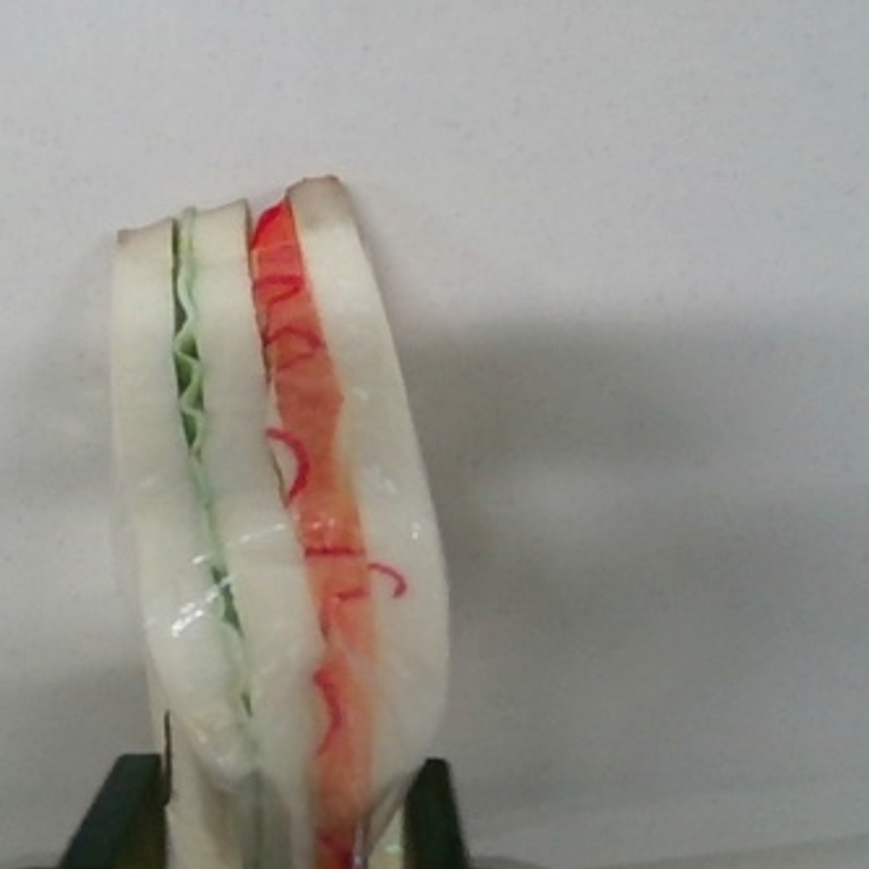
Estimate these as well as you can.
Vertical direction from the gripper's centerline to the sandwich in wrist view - up
